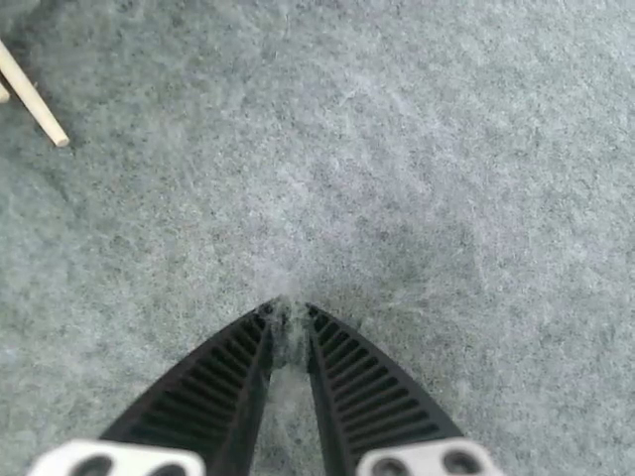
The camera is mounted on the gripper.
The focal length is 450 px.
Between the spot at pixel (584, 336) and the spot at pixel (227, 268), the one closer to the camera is the spot at pixel (227, 268).
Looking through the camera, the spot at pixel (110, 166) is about 15.7 centimetres away.
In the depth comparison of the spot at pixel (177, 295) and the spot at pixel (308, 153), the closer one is the spot at pixel (177, 295).
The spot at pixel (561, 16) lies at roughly 27.0 centimetres from the camera.
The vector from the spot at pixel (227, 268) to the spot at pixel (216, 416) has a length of 7.5 centimetres.
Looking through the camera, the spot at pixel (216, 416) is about 9.1 centimetres away.
